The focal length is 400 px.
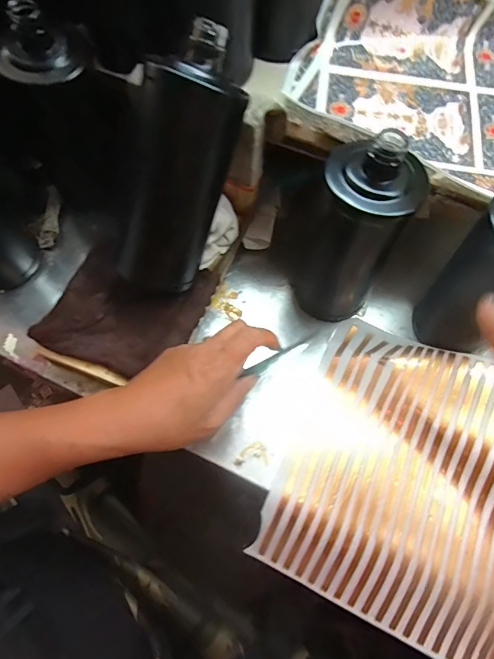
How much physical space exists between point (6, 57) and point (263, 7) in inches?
8.67

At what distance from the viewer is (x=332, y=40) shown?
392 mm

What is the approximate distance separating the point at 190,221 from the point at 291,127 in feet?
0.43

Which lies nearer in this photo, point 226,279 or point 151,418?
point 151,418

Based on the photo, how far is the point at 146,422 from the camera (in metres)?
0.28

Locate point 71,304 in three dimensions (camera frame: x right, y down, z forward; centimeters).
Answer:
(-16.5, -2.4, 37.2)

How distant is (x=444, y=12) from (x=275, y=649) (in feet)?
2.11

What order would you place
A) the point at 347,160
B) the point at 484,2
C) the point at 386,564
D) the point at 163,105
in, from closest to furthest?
the point at 163,105, the point at 347,160, the point at 386,564, the point at 484,2

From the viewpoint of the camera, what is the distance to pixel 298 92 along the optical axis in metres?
0.38

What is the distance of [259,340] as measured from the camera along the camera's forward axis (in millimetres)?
310

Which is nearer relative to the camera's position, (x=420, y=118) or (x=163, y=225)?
(x=163, y=225)

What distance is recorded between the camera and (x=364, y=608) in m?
0.34

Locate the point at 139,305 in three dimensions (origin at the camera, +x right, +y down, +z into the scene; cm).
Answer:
(-10.1, -2.3, 37.3)

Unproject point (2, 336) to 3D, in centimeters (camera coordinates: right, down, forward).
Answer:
(-25.0, 0.7, 40.4)

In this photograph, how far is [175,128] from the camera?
0.28 meters

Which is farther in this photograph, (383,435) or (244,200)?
(244,200)

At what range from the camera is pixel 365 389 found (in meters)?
0.39

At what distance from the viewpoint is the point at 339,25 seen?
1.259 feet

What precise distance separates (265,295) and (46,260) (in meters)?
0.24

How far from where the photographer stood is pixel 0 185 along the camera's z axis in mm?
445

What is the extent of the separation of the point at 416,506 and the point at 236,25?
1.460 ft

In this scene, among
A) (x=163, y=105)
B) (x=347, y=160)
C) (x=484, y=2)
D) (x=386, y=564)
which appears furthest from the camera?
(x=484, y=2)

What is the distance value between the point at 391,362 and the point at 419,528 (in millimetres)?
149
